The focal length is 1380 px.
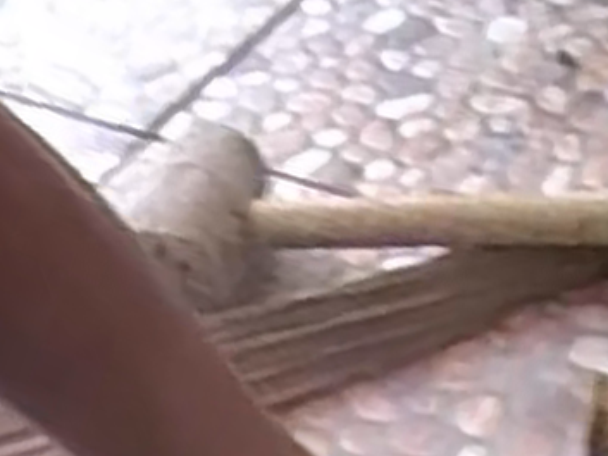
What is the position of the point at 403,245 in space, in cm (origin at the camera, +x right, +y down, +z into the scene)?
(5.1, 0.9, 69.8)

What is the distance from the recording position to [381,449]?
2.105ft

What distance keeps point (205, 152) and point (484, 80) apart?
209 millimetres

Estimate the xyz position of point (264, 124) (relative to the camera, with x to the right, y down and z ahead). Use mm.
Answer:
(-24, -64, 852)

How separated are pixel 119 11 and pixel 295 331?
0.410m

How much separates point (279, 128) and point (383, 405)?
0.239m

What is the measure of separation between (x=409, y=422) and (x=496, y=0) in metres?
0.380

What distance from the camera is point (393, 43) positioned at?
89.6cm

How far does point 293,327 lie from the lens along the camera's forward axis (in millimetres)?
675

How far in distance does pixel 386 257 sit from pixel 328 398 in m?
0.083

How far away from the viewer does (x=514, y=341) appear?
2.244 feet

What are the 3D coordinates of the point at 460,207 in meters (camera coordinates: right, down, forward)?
(0.079, -0.010, 0.693)

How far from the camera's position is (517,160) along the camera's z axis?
0.789 meters

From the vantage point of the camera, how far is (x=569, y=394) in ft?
2.126

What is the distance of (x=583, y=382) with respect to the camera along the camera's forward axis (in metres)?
0.659

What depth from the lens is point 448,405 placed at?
656 mm

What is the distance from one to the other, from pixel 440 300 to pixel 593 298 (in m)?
0.078

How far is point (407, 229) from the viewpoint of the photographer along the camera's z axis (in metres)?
0.693
